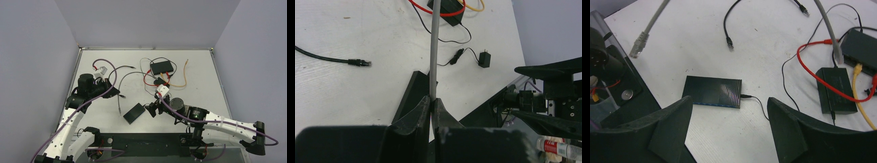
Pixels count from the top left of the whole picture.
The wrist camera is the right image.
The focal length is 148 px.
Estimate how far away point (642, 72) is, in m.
0.411
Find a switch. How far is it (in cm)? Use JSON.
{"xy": [713, 92], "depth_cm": 34.9}
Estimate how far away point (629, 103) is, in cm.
37.5
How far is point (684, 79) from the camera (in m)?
0.395
